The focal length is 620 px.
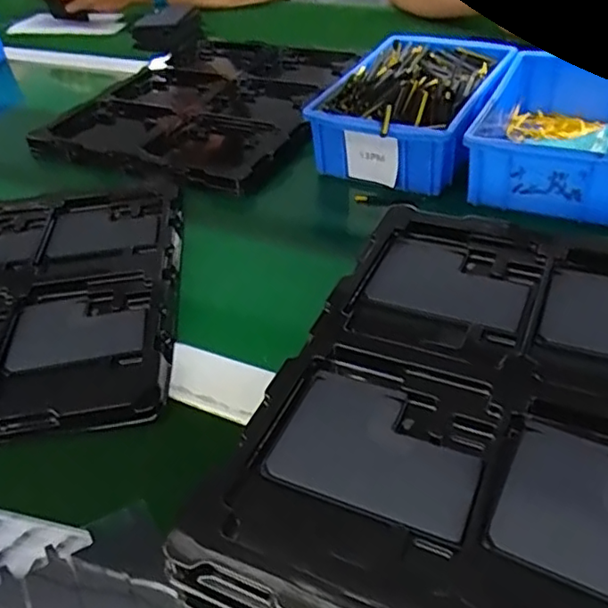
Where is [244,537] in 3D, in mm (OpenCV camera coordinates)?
(-25, 98, 258)

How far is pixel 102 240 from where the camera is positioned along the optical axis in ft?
1.67

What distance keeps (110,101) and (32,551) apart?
593 millimetres

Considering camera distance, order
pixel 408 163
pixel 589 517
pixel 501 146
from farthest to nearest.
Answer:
pixel 408 163 → pixel 501 146 → pixel 589 517

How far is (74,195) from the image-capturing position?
1.895 feet

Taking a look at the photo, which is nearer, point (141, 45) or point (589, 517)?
point (589, 517)

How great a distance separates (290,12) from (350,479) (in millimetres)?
992

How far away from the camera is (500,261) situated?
38.7 cm

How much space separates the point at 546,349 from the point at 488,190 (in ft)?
0.72

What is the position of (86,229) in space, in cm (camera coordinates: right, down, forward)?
(-18.8, -6.4, 53.1)

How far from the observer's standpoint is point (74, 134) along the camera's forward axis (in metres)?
0.71

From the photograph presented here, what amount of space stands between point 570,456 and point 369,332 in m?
0.12

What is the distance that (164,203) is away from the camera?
1.805ft

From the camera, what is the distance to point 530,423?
0.28 metres

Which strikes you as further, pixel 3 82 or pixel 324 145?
pixel 3 82

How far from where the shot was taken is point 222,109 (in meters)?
0.74

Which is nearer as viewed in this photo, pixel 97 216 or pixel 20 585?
pixel 20 585

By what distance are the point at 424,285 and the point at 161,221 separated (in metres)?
0.25

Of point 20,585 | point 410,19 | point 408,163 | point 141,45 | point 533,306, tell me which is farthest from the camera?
point 410,19

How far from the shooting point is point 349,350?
1.081 ft

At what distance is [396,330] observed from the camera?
1.135 ft

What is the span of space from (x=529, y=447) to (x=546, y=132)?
0.41 meters

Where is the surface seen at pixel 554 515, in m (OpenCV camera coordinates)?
(0.102, 0.087, 0.252)
